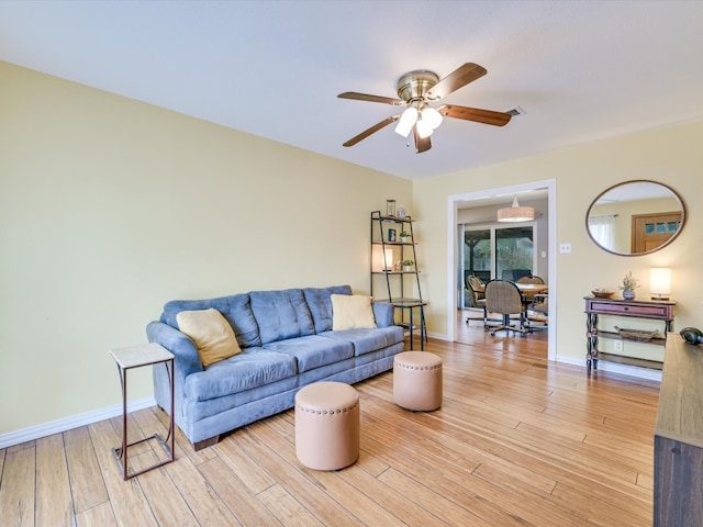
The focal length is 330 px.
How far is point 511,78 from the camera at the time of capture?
7.60ft

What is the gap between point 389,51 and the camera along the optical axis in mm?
2008

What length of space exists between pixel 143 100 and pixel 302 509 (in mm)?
3125

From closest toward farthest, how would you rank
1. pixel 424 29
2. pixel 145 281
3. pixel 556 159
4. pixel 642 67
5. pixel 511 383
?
pixel 424 29, pixel 642 67, pixel 145 281, pixel 511 383, pixel 556 159

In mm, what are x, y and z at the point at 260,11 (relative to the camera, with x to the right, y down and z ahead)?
(-472, -1313, 1702)

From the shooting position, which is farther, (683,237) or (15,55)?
(683,237)

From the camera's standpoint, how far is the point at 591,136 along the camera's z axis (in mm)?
3445

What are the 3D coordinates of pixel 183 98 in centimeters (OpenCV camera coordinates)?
(-135, -133, 263)

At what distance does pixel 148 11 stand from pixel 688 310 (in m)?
4.86

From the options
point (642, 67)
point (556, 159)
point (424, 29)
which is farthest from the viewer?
point (556, 159)

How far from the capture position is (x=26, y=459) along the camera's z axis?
201 cm

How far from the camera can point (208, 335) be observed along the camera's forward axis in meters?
2.51

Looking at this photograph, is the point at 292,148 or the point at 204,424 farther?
the point at 292,148

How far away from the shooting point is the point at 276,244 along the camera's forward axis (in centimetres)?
361

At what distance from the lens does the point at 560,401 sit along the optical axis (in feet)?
9.27

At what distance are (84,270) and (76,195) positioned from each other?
552mm

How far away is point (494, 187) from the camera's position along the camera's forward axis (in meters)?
4.45

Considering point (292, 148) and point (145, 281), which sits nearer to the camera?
point (145, 281)

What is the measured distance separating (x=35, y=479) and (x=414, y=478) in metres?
2.12

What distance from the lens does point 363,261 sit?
15.1 feet

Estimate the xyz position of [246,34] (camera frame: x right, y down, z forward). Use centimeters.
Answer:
(-60, -132, 188)

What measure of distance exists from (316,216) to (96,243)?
86.3 inches

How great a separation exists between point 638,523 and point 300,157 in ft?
12.7
